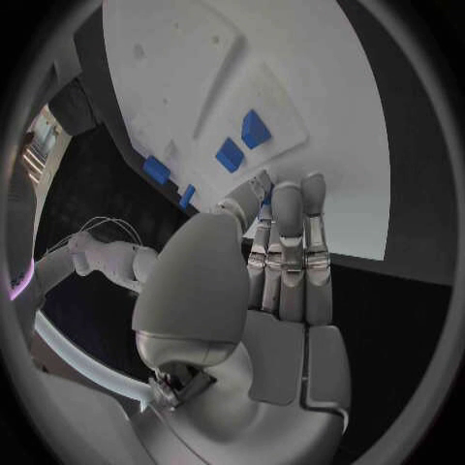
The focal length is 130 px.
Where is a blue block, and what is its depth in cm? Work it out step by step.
Position in the image: (256, 133)
Endpoints: (244, 118), (261, 143)
Apparent size = √((261 − 244)² + (143 − 118)²) = 30 px
Real size ≈ 1.8 cm
Depth = focal length × real size / apparent size = 130 × 1.8 / 30 = 7.8 cm
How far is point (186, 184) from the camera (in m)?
0.26
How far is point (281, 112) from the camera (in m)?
0.07
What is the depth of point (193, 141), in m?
0.14
